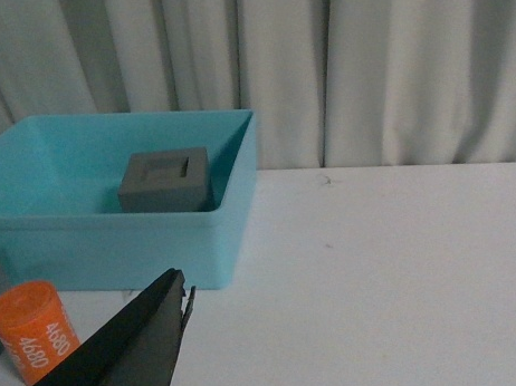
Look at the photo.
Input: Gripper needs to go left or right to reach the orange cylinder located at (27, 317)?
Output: Left
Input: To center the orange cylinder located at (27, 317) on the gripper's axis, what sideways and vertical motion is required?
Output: Left 224 millimetres, then down 194 millimetres
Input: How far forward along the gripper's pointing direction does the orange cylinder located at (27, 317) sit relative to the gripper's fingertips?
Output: 159 millimetres
